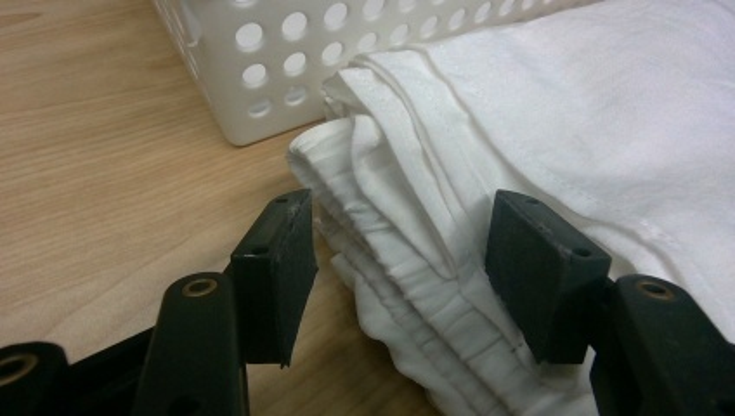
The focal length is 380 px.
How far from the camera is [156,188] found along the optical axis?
0.473ft

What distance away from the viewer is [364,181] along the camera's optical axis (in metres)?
0.11

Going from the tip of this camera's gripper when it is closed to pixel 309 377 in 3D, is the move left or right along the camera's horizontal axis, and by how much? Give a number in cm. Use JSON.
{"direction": "left", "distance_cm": 2.8}

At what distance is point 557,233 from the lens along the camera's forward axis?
0.255ft

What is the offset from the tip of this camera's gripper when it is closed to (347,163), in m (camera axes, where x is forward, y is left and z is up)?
(0.003, 0.016, 0.021)

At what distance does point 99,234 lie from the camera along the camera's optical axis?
0.13 m

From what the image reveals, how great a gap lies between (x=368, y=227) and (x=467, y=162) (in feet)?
0.12

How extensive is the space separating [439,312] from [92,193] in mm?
133

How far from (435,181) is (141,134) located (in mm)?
126

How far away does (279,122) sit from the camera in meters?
0.15

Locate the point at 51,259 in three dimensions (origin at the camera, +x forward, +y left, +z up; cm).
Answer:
(12.6, 10.7, -1.7)

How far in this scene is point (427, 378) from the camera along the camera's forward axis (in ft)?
0.32

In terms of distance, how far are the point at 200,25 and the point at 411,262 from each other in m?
0.09

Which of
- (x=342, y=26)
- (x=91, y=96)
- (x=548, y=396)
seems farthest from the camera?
(x=91, y=96)

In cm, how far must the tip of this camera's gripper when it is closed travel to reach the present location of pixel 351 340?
4.2

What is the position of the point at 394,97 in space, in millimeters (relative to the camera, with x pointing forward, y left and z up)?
(123, -9, 36)

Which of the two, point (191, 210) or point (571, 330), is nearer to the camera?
point (571, 330)

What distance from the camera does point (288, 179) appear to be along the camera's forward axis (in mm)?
154

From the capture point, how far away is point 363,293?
0.11 metres

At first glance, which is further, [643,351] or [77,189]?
[77,189]

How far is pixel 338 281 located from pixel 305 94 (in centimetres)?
7.5

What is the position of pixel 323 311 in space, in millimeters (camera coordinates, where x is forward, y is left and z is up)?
(128, 15, -35)

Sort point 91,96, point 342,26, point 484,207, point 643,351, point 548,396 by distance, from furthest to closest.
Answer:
point 91,96 → point 342,26 → point 484,207 → point 548,396 → point 643,351

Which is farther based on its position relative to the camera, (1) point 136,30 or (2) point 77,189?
(1) point 136,30

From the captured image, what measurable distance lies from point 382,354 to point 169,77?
0.502ft

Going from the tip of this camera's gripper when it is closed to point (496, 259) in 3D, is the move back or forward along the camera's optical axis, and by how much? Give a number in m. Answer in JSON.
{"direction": "back", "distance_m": 0.019}

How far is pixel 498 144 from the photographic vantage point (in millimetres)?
122
